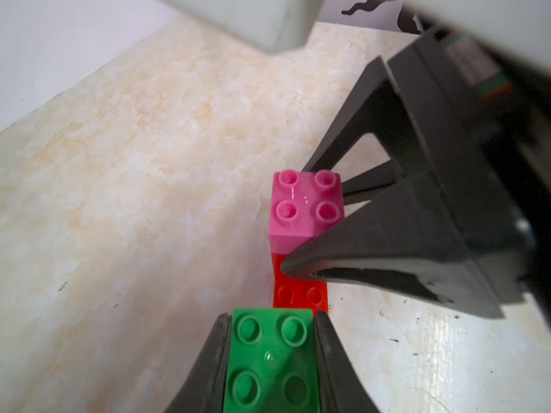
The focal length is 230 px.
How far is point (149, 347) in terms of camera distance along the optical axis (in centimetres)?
17.7

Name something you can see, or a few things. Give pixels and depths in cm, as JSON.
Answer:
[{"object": "red brick", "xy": [299, 295], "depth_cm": 12.6}, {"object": "green brick", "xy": [271, 358], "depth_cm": 7.5}]

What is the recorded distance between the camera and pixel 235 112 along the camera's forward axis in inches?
12.76

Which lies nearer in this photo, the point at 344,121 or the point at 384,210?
the point at 384,210

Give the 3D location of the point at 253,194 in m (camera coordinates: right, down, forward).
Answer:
(-0.023, -0.013, 0.248)

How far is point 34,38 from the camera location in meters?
0.355

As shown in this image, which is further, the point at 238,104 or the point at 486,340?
the point at 238,104

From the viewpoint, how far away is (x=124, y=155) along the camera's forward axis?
0.287 m

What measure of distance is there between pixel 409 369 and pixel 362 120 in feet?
0.546

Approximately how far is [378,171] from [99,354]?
23.2cm

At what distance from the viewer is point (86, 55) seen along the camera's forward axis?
0.424m

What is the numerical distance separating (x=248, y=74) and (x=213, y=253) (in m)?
0.292

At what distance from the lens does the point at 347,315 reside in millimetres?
186

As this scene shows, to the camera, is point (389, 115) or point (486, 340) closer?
point (389, 115)

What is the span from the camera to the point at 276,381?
69mm

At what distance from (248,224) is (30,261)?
0.213 m

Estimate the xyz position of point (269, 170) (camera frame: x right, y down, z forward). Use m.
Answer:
(-0.008, -0.039, 0.265)

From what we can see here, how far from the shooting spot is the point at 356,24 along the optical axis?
1.680ft
